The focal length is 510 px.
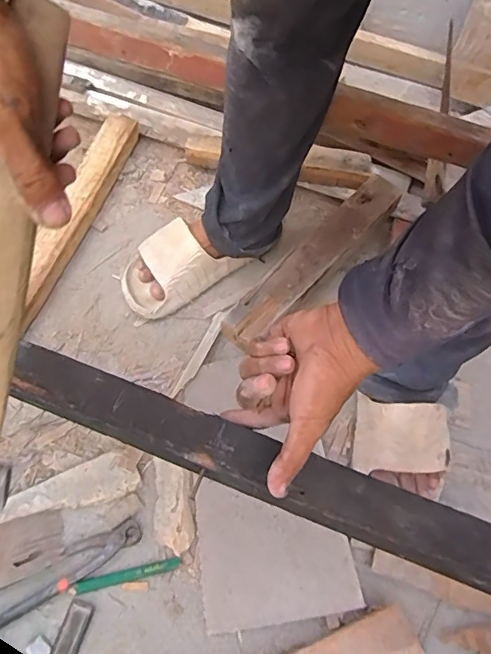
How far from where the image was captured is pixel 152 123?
1.049m

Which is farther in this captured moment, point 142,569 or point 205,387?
point 205,387

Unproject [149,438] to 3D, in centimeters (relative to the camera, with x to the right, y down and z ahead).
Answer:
(-8.7, 10.1, 46.1)

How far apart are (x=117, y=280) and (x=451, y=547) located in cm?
64.5

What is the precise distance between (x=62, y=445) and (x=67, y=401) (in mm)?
269

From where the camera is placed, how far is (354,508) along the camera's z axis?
0.442m

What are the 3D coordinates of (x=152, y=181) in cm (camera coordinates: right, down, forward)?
(-17.4, -27.4, 96.4)

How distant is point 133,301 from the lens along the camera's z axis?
81.4cm

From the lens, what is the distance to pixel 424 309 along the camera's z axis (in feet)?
1.104

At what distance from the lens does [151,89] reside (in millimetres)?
1066

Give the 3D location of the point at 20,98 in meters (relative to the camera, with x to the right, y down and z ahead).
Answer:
(-0.120, -0.122, 0.274)

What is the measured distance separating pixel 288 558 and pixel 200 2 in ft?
3.963

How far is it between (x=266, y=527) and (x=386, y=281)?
0.428 metres

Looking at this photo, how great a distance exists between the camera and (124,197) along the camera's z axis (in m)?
0.938

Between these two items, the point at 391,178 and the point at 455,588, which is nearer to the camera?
the point at 455,588

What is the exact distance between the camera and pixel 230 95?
2.106 ft

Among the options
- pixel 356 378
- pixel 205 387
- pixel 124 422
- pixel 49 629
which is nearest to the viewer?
pixel 356 378

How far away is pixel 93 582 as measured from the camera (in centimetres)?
62.3

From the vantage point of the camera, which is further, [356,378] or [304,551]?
[304,551]

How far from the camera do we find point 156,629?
605 millimetres

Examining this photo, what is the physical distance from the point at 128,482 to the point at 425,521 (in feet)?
1.305

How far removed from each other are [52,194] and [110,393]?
8.90 inches

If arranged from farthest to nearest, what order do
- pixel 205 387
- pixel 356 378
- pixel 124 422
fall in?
pixel 205 387 > pixel 124 422 > pixel 356 378
